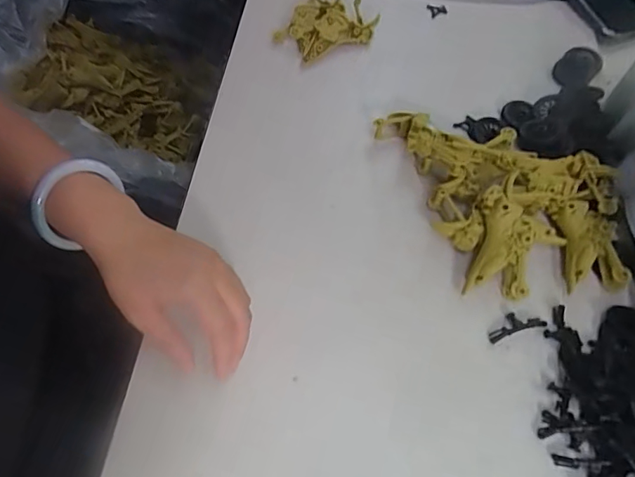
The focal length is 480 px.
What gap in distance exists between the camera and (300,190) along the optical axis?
0.436 meters

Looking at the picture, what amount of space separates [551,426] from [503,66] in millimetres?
357

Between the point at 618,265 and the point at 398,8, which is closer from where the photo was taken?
the point at 618,265

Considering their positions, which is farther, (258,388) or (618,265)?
(618,265)

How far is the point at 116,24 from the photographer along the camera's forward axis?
32.24 inches

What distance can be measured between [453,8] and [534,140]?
0.677ft

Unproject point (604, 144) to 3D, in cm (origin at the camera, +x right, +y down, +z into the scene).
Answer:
(26.1, -8.7, 45.8)

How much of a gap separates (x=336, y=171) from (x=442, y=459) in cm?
24.7

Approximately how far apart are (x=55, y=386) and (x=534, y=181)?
42.0cm

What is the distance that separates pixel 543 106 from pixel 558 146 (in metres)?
0.056

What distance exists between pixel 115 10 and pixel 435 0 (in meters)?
0.542

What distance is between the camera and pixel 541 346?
38.0 centimetres

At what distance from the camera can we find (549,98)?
1.572ft

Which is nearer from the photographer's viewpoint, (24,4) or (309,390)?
(309,390)

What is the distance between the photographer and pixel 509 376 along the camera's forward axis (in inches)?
14.44

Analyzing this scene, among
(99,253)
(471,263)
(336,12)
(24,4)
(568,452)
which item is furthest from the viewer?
(24,4)

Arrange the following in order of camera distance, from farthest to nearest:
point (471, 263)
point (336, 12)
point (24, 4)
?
point (24, 4) → point (336, 12) → point (471, 263)

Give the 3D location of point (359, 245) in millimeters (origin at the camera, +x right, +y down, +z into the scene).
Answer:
(35, 6, 412)

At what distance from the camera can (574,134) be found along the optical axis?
1.543 feet

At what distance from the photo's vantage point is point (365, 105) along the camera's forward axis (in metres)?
0.492

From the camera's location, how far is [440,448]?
0.345 meters

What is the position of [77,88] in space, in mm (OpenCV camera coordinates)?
(-372, -233, 716)

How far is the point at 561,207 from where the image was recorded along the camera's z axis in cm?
41.5
